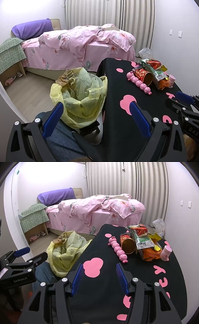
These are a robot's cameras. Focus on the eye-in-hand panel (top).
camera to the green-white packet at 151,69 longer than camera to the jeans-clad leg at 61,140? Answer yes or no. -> Yes.
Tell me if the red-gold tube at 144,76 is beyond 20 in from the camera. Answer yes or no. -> No.
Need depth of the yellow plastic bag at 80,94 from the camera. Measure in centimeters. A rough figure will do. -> 33 cm.
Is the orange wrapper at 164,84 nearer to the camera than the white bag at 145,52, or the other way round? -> The orange wrapper.
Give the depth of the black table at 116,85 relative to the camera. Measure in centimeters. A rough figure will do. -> 34 cm.
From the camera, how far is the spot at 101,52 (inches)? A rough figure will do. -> 27 in.
